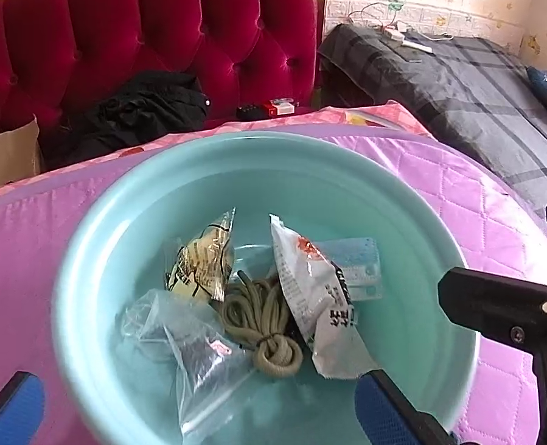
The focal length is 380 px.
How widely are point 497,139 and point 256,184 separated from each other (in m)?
0.982

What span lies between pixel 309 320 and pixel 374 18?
1.420 metres

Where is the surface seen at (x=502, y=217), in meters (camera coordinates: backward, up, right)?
(-0.404, 0.015, 0.288)

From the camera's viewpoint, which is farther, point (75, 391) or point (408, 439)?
point (75, 391)

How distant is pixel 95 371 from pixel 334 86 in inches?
55.01

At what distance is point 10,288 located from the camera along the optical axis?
0.907 feet

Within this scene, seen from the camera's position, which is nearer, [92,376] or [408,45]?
[92,376]

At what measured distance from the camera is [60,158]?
0.818 metres

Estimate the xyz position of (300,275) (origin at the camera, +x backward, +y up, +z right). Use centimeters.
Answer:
(-26.6, -3.7, 2.0)

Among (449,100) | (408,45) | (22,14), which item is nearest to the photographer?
(22,14)

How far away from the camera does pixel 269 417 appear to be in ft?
0.804

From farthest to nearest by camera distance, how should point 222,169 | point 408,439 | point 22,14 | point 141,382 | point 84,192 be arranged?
point 22,14 → point 84,192 → point 222,169 → point 141,382 → point 408,439

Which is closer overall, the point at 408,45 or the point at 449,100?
the point at 449,100

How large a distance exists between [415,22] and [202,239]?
5.156ft

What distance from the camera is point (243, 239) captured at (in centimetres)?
33.1

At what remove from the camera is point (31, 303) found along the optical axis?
272 millimetres

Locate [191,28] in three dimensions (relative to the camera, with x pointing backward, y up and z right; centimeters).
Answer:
(-94.5, 55.5, -20.2)

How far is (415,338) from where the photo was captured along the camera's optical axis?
0.837 ft

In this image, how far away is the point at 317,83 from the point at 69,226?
132.3 cm

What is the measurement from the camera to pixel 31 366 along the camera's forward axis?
0.777ft

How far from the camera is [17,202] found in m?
0.343

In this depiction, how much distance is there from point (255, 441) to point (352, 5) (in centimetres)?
144.9

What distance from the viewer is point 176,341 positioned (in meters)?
0.209
